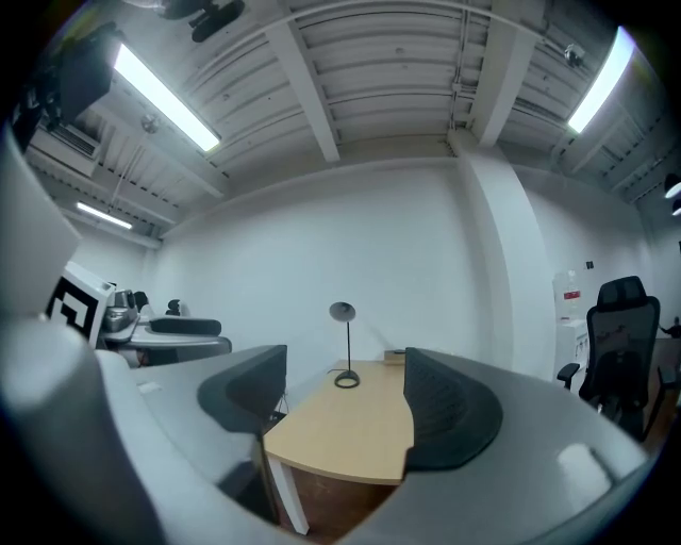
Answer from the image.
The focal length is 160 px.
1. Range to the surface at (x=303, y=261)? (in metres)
~1.485m
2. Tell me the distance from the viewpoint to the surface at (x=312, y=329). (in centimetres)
~133.6cm
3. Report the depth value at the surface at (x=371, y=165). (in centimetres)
~146.0cm
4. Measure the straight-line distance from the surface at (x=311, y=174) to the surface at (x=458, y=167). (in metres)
~1.554m
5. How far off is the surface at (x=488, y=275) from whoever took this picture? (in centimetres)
~106.4cm
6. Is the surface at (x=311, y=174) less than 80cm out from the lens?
no
